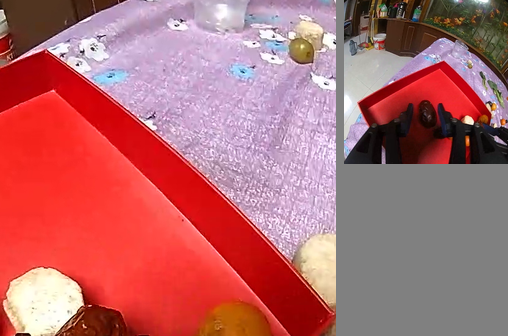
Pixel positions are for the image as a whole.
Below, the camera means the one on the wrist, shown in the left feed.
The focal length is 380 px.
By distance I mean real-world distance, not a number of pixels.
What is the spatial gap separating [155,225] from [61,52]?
200mm

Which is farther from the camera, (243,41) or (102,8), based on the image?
(102,8)

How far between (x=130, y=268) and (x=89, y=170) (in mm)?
67

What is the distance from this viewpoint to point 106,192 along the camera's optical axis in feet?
0.65

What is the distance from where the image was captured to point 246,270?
6.31 inches

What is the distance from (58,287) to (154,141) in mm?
84

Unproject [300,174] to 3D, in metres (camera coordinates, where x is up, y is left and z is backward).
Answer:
(-0.001, -0.082, -0.222)

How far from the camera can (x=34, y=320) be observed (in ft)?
0.40

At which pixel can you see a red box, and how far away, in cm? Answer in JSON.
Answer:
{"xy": [125, 132], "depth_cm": 20.3}

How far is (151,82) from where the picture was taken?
0.944ft

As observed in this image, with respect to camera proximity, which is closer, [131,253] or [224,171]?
[131,253]

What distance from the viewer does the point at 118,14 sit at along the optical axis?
0.38 m

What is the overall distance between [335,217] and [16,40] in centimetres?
172.3

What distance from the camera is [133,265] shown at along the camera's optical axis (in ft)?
0.55

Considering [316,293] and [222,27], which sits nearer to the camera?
[316,293]

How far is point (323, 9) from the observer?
1.452 feet

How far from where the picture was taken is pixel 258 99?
0.908ft

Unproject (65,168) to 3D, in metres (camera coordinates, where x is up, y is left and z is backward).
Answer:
(0.000, 0.057, -0.208)

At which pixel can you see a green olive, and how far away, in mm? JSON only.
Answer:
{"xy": [301, 50], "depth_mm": 318}
